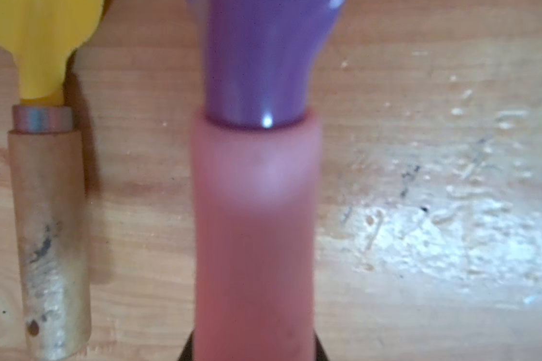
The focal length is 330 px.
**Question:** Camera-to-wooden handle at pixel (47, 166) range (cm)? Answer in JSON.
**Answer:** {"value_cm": 11.1}

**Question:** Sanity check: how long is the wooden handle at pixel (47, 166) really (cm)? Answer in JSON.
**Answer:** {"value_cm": 7.9}

